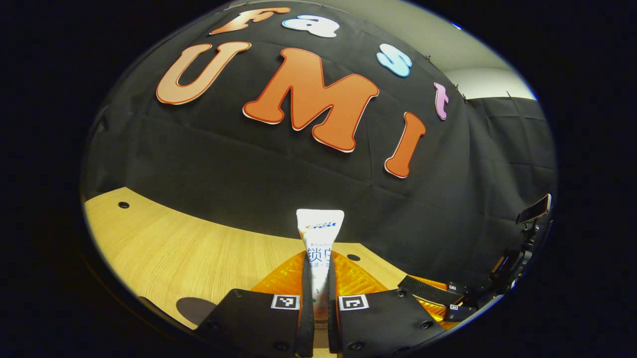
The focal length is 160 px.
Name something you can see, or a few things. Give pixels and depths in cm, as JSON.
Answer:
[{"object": "toothpaste", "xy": [319, 238], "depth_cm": 12.8}]

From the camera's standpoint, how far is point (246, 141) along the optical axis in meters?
0.430

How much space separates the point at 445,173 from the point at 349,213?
2.131 ft

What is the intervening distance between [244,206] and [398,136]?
0.678 meters

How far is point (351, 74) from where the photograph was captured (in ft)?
1.491

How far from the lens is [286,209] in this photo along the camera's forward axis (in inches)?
21.50

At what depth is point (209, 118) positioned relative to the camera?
36.0cm

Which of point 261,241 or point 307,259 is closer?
point 307,259

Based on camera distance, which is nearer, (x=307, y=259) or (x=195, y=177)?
(x=307, y=259)

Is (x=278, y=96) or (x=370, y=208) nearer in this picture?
(x=278, y=96)

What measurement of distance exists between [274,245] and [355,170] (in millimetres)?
435

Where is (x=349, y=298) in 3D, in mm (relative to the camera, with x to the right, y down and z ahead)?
(17, 69, 63)

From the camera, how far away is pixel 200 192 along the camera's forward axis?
0.425m

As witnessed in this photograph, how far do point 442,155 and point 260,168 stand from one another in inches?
37.45

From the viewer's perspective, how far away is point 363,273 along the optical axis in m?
0.094

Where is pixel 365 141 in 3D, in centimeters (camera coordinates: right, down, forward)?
(17.8, -18.0, 55.9)

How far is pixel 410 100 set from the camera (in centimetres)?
55.5

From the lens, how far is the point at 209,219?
1.541ft
